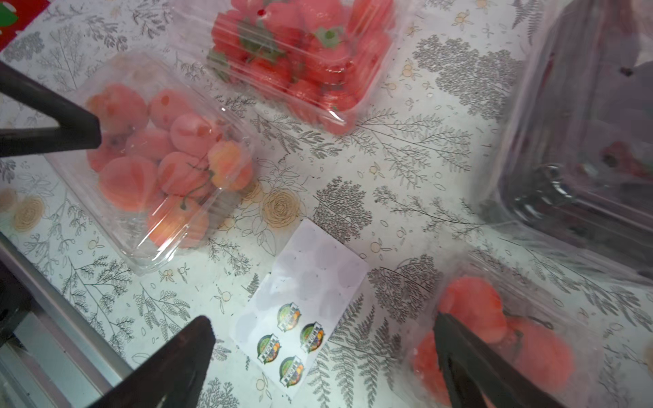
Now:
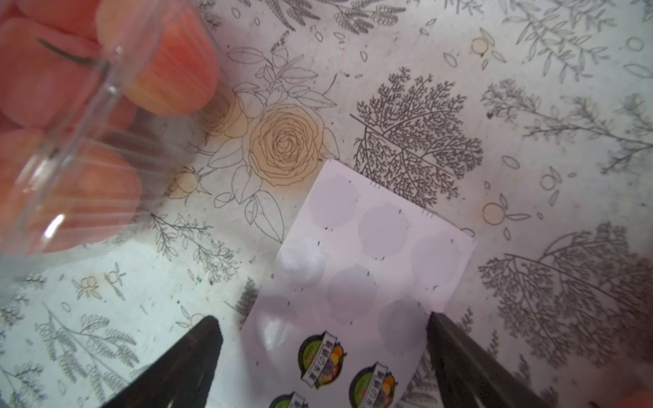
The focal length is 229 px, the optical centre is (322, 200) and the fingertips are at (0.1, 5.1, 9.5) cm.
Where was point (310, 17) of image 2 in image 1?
[298, 148]
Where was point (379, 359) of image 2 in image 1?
[317, 320]
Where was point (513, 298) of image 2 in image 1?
[382, 288]
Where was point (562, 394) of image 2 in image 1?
[402, 337]
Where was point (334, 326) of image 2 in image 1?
[297, 300]
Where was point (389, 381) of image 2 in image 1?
[321, 332]
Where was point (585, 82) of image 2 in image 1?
[417, 189]
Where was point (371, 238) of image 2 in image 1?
[320, 258]
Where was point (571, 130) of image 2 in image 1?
[411, 211]
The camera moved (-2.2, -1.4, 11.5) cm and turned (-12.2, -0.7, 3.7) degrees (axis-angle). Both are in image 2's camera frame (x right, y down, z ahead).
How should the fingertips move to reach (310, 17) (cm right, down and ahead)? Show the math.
Same point in image 1: (298, 148)
Lens distortion: small
Without the rotation = (298, 148) rotated by (12.2, 0.7, -3.7) degrees = (294, 95)
Disparity in y = 95 - 17 = 78 px
Pixels from centre = 95 - 200 = -105 px
Depth = (focal length * move down - pixels from centre * move ahead) / disparity = (229 * (-1.4) - (-105) * 11.5) / 78 = (-320.6 - (-1207.5)) / 78 = 886.9 / 78 = 11.4 cm
Right of the camera ~ -0.6 cm
Down from the camera ~ -8.5 cm
Offset = (right, down, depth) - fingertips = (-0.6, -8.5, 11.4) - (0.1, 5.1, 9.5) = (-0.7, -13.6, 1.9) cm
Between the fingers? no
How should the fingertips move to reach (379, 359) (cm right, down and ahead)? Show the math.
Same point in image 1: (317, 320)
Lens distortion: small
Without the rotation = (317, 320) rotated by (12.2, 0.7, -3.7) degrees = (326, 263)
Disparity in y = 263 - 359 = -96 px
Pixels from centre = 263 - 200 = 63 px
Depth = (focal length * move down - pixels from centre * move ahead) / disparity = (229 * (-1.4) - 63 * 11.5) / (-96) = (-320.6 - 724.5) / (-96) = -1045.1 / (-96) = 10.9 cm
Right of the camera ~ 2.7 cm
Down from the camera ~ 7.2 cm
Offset = (right, down, depth) - fingertips = (2.7, 7.2, 10.9) - (0.1, 5.1, 9.5) = (2.6, 2.1, 1.4) cm
Between the fingers? no
